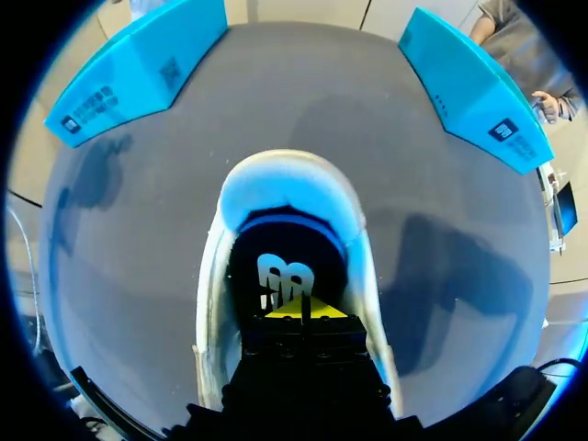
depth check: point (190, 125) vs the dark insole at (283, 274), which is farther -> point (190, 125)
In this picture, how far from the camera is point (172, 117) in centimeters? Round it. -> ~18 centimetres
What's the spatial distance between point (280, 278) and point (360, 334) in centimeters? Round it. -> ~5 centimetres
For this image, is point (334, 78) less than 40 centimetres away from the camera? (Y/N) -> Y
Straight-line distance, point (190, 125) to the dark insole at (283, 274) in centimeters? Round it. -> ~21 centimetres
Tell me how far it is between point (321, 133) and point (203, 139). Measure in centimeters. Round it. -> ~13 centimetres
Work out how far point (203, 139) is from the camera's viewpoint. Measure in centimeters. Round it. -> ~18 centimetres
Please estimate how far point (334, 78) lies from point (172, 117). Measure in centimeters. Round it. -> ~23 centimetres
